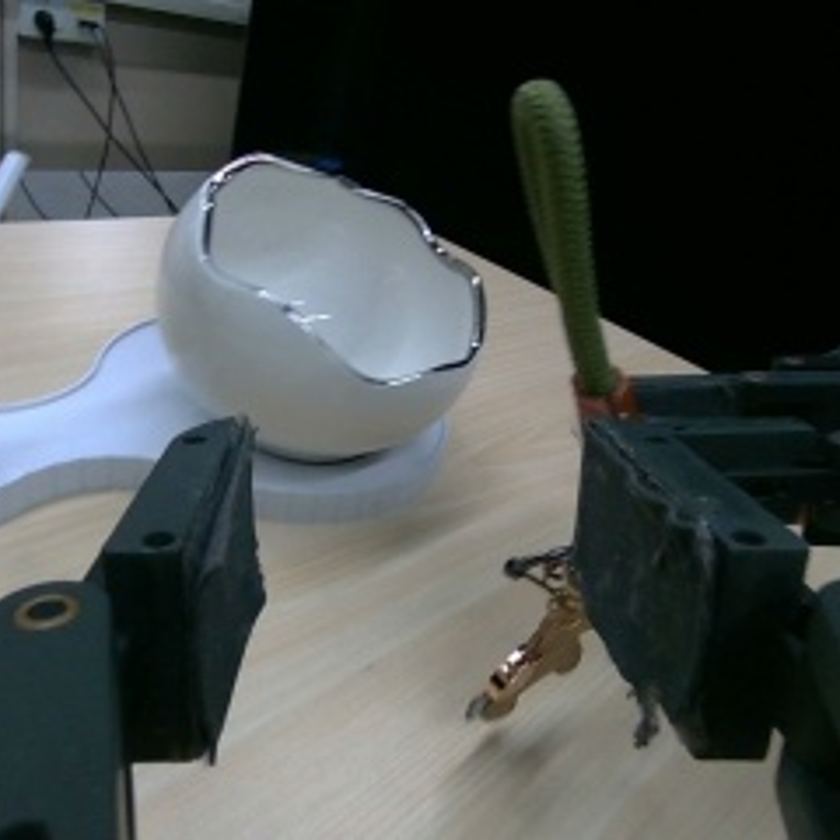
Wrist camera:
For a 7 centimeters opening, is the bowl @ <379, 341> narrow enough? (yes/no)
No
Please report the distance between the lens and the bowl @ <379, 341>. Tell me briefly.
The bowl @ <379, 341> has a depth from the camera of 35.7 centimeters.
